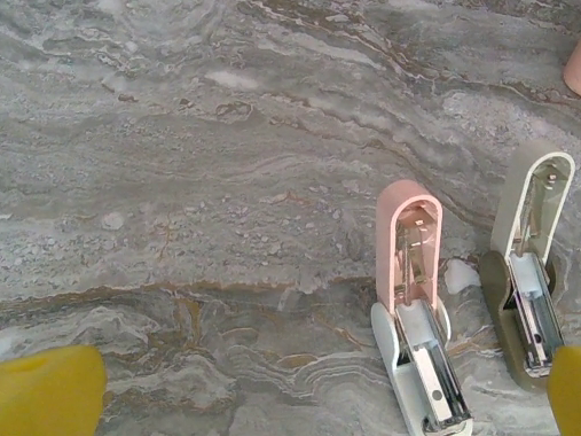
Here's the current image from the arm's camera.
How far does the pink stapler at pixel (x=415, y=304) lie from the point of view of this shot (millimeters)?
197 millimeters
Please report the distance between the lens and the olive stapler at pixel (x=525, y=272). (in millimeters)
206 millimeters
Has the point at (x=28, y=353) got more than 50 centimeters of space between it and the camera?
No
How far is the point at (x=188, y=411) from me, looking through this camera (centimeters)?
19.2 centimeters
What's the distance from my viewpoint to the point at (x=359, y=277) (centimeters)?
22.4 centimeters
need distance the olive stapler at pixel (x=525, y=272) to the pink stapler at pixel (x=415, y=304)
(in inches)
2.3 inches
